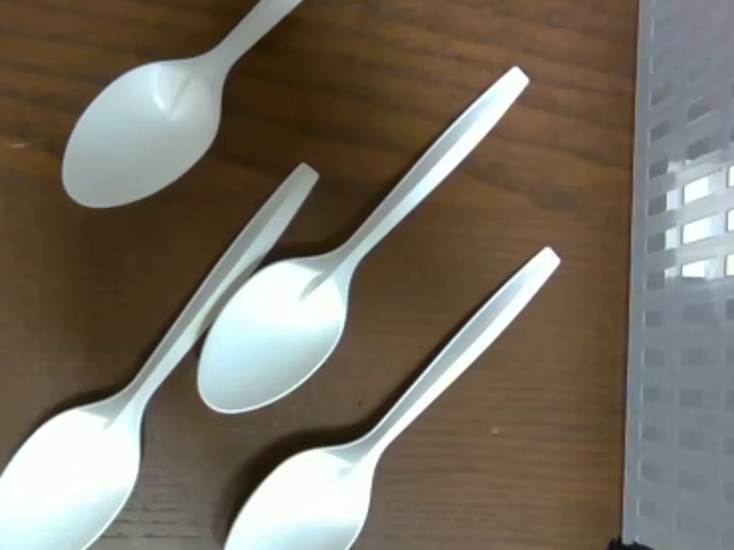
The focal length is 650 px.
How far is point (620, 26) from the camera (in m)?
0.244
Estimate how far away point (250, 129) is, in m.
0.223
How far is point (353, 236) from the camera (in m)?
0.227
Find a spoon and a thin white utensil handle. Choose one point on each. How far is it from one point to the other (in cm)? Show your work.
Spoon: pixel (274, 339), depth ≈ 21.1 cm
Thin white utensil handle: pixel (475, 337), depth ≈ 23.2 cm
Gap across the image ≈ 7.2 cm
Depth gap = 23.2 - 21.1 = 2.1 cm
Total distance = sqrt(gap across the image^2 + depth gap^2) = sqrt(7.2^2 + 2.1^2) = 7.5 cm
